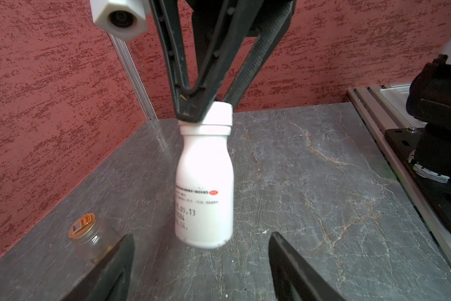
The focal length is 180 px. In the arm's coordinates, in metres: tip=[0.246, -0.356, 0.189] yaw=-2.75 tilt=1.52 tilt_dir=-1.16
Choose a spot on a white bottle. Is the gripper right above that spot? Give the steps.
White bottle: at (205, 188)
Going straight down, the gripper lands at: (199, 244)
Offset right in the image ≈ 0.009 m
Offset up in the image ≈ 0.011 m
Image right, in the arm's axes = (cos(yaw), sin(yaw)) = (cos(-2.75), sin(-2.75)) = (-0.924, -0.382)
Image up, in the arm's axes = (-sin(yaw), cos(yaw)) = (0.382, -0.924)
Move = offset right × image right + offset up × image up = 0.009 × (-0.924, -0.382) + 0.011 × (0.382, -0.924) = (-0.004, -0.014) m
Goal = tip + move = (0.246, -0.356) + (-0.004, -0.014) = (0.242, -0.370) m
Length of the move = √((-0.004)² + (-0.014)²) = 0.015 m
Lined up (within 0.02 m)? 0.015 < 0.02, so yes
